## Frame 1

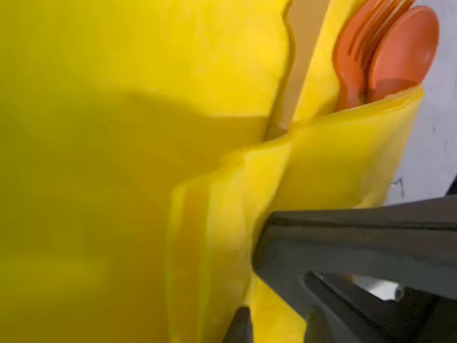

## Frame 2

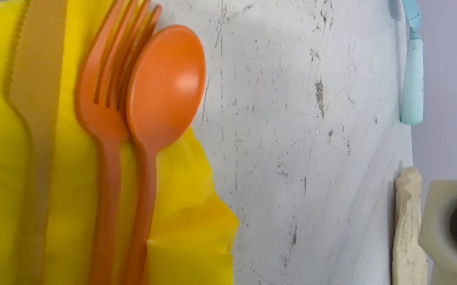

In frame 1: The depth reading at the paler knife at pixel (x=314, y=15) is 123 millimeters.
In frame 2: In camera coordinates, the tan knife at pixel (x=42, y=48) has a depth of 107 millimeters.
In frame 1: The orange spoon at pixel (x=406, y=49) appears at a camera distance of 141 millimeters.
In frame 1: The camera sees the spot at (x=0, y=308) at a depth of 95 millimeters.
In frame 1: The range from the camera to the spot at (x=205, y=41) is 106 millimeters.
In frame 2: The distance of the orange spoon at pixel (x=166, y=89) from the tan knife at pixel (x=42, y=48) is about 46 millimeters.
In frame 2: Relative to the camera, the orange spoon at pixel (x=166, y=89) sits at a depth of 140 millimeters.
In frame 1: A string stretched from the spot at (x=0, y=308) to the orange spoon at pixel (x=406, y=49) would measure 153 millimeters.
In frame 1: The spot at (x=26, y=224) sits 94 millimeters from the camera.
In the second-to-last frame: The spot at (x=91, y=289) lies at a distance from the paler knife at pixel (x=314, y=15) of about 104 millimeters.
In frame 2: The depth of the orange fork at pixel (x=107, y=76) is 125 millimeters.
